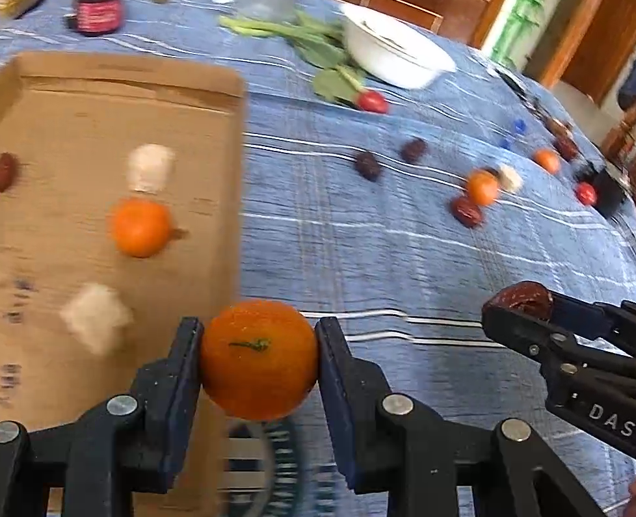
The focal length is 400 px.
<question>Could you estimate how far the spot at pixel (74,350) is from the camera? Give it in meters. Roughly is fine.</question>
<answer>0.17 m</answer>
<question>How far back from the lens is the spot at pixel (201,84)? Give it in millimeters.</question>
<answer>284 mm</answer>
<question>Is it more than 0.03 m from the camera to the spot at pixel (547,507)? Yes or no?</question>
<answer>Yes</answer>
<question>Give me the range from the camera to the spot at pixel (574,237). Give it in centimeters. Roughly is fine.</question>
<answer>38 cm</answer>
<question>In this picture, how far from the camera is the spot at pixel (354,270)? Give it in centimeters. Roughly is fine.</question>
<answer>26 cm</answer>
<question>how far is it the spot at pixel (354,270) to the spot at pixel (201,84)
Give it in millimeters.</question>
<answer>186 mm</answer>
